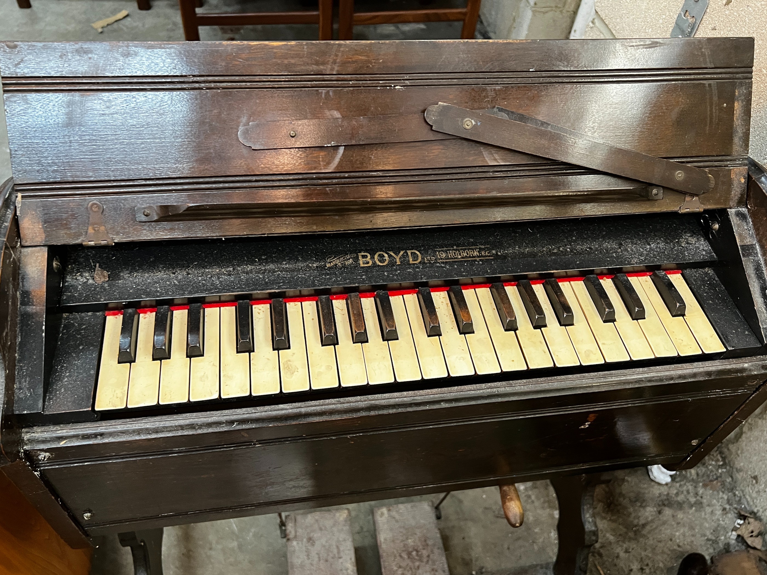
Prompt: What's the range from the camera to the keyboard (centimeters)?
Response: 70.9

Prompt: What's the range from the camera to the white key @ x=144, y=366 (centimeters)?
Response: 67.4

Prompt: What's the range from the camera to pixel x=259, y=71 (centimeters)?
Response: 69.8

Prompt: What's the range from the camera to pixel x=76, y=189 (centimeters)?
Response: 68.2

Prompt: What's the range from the camera to pixel x=421, y=371 (centimeters)?
Response: 69.5

Prompt: What's the range from the camera to pixel x=194, y=172 (centimeters)?
Response: 69.5

Prompt: Measure the straight-line distance from the keyboard @ x=399, y=338 to pixel x=194, y=172. Use centimeters.
Response: 21.9

Prompt: What's the spatial distance between the white key @ x=144, y=366 and pixel x=259, y=71 (centimeters)?
Response: 25.9

